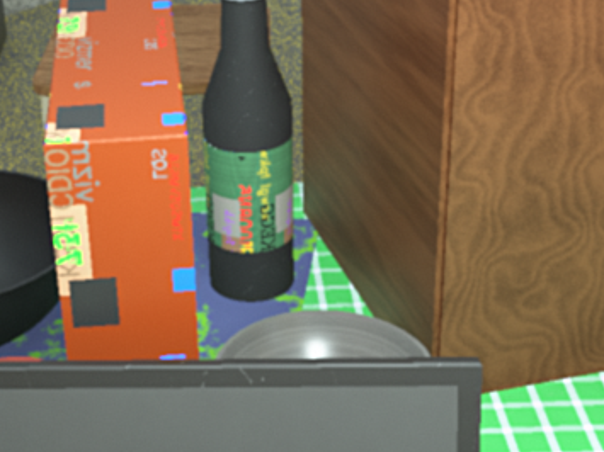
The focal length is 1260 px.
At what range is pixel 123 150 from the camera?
46.6 centimetres

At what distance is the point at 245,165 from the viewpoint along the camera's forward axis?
82.2cm

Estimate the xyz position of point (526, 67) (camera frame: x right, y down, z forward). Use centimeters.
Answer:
(11.9, -8.5, 68.6)

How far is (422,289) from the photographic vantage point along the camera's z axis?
0.762 meters

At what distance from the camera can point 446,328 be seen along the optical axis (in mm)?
754

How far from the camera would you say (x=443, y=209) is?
28.26 inches

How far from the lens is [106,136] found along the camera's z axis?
46.6 centimetres

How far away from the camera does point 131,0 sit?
59.9 cm

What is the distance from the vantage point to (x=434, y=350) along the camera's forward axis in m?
0.764
